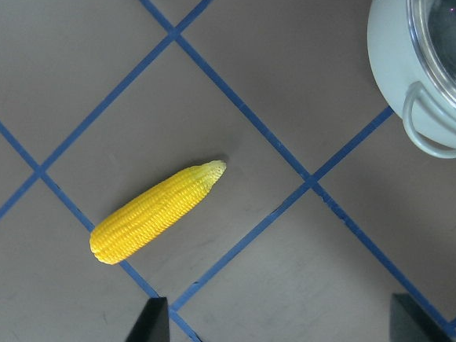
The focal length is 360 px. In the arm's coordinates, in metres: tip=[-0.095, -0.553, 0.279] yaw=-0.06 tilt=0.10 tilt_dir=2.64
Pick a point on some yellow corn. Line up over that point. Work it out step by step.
Yellow corn: at (138, 222)
Where the gripper would land: (278, 206)
Offset right in the image ≈ -0.158 m
Offset up in the image ≈ -0.014 m
Image right, in the arm's axes = (cos(yaw), sin(yaw)) = (cos(-0.06), sin(-0.06)) = (0.998, -0.060)
Image up, in the arm's axes = (-sin(yaw), cos(yaw)) = (0.060, 0.998)
Move = offset right × image right + offset up × image up = -0.158 × (0.998, -0.060) + (-0.014) × (0.060, 0.998) = (-0.159, -0.004) m
Goal = tip + move = (-0.095, -0.553) + (-0.159, -0.004) = (-0.254, -0.557) m
Length of the move = √((-0.159)² + (-0.004)²) = 0.159 m
Lined up to begin with (within 0.02 m)? 0.159 ≥ 0.02, so no
